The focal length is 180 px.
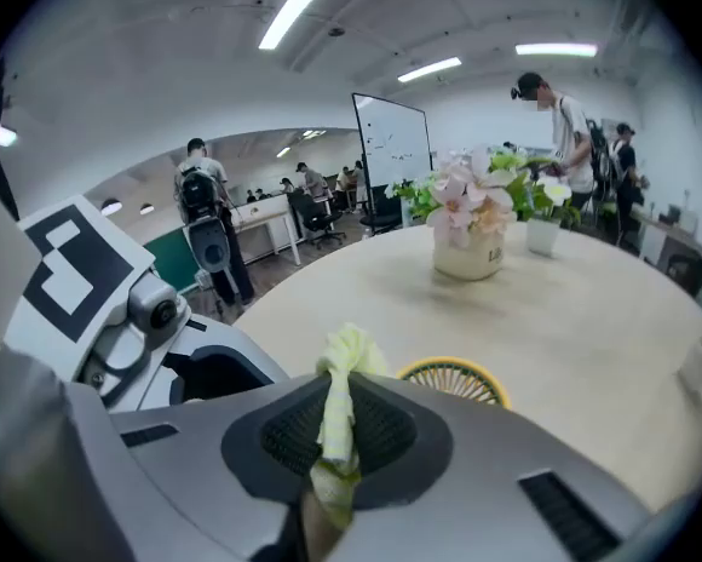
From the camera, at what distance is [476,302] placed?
215 millimetres

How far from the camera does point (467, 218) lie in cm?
18.7

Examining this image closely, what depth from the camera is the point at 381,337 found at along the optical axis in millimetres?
196

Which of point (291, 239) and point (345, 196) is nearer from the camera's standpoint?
point (291, 239)

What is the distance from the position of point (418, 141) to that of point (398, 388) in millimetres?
2679

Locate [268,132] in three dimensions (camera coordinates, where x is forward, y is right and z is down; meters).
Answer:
(2.712, -1.533, -2.820)

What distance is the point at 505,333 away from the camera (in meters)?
0.162

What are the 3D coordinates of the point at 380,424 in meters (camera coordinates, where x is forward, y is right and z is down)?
(0.075, 0.015, 0.069)

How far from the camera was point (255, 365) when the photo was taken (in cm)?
11.8

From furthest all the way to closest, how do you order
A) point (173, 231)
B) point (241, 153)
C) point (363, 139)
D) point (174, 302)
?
point (241, 153) > point (173, 231) > point (363, 139) > point (174, 302)

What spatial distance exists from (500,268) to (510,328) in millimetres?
150

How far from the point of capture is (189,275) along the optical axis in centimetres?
254.8

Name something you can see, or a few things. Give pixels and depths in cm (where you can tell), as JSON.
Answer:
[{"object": "pale yellow-green cloth", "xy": [340, 386], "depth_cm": 9.9}, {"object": "yellow grille", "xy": [459, 382]}]

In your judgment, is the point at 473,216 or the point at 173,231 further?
the point at 173,231

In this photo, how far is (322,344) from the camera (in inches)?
7.90

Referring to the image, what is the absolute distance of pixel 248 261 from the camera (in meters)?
2.923

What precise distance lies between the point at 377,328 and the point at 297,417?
15.0cm

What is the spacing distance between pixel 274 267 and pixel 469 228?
113.74 inches
